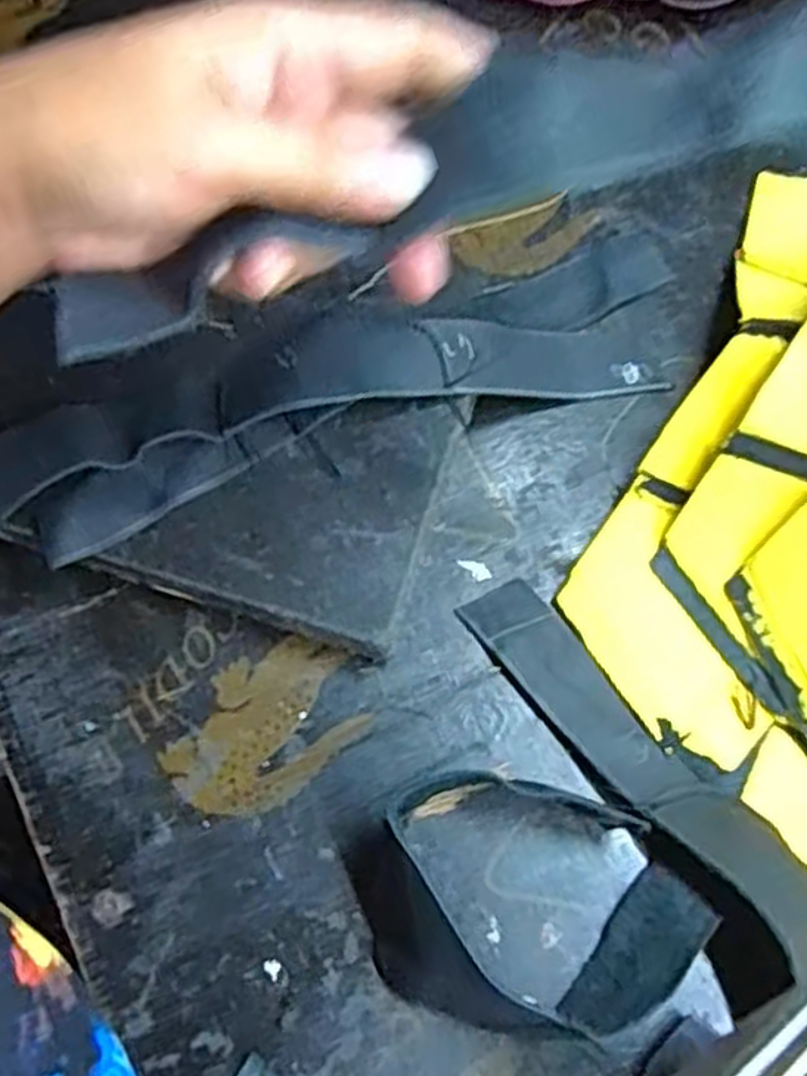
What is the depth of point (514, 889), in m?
0.34
